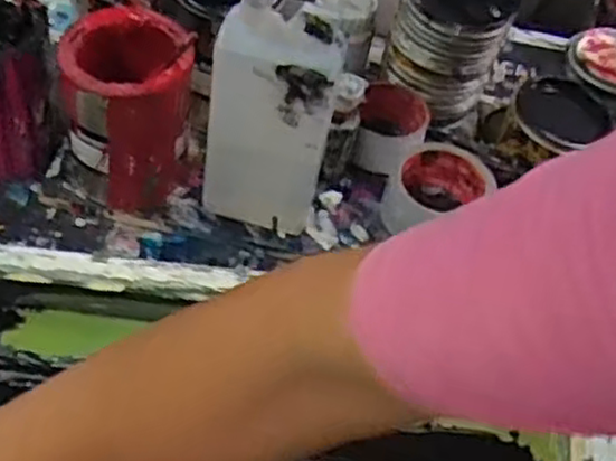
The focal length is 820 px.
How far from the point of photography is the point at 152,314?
2.020ft

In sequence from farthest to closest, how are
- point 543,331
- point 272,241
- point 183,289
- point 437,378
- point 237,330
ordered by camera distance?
1. point 272,241
2. point 183,289
3. point 237,330
4. point 437,378
5. point 543,331

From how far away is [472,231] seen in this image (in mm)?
316

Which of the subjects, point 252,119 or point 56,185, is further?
point 56,185

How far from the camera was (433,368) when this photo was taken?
0.318 metres

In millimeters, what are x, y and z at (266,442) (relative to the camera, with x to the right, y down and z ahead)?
(-20, 98, 385)

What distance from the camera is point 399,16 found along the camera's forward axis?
31.32 inches

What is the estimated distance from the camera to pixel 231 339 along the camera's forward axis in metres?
0.376

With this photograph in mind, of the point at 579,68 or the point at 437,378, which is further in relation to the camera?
the point at 579,68

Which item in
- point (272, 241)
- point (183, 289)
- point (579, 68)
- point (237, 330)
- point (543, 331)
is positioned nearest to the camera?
point (543, 331)

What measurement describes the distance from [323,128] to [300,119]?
2.1 centimetres

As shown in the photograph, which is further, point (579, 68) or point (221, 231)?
point (579, 68)

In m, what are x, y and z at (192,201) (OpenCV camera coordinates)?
(-0.106, -0.026, 0.749)

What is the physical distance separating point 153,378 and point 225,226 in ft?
1.233

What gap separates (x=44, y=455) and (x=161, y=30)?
424 millimetres

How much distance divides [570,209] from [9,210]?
0.585 metres

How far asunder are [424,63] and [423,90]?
34 mm

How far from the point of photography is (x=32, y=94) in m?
0.711

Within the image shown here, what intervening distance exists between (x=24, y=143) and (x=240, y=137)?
22.5cm

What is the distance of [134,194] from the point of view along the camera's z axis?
0.730 m

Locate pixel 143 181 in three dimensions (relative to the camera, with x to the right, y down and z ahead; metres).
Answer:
(-0.145, -0.043, 0.715)

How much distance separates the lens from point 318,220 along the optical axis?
0.766m

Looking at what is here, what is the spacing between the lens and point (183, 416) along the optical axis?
1.253 feet
